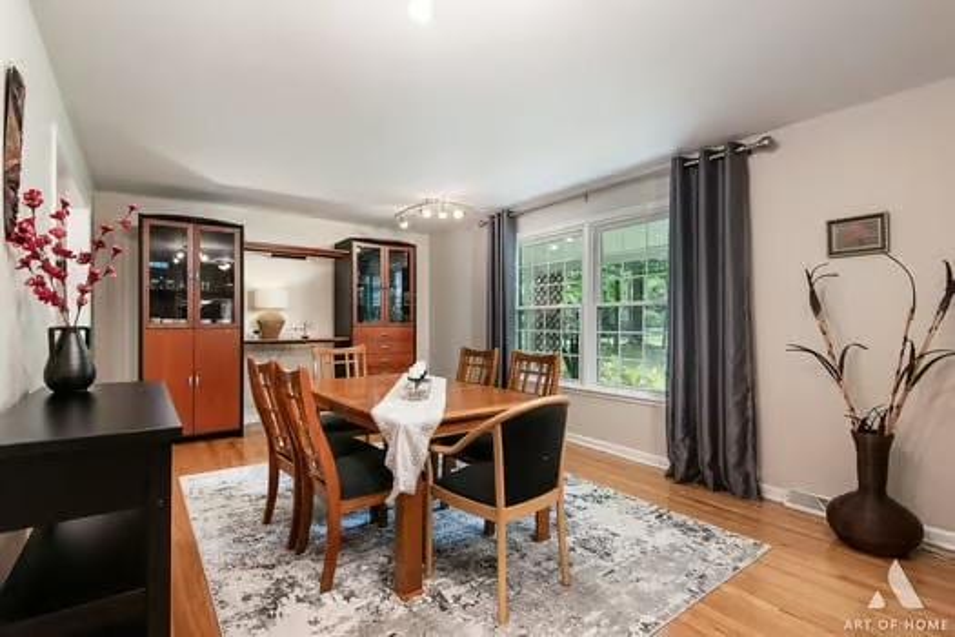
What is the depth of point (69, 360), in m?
1.662
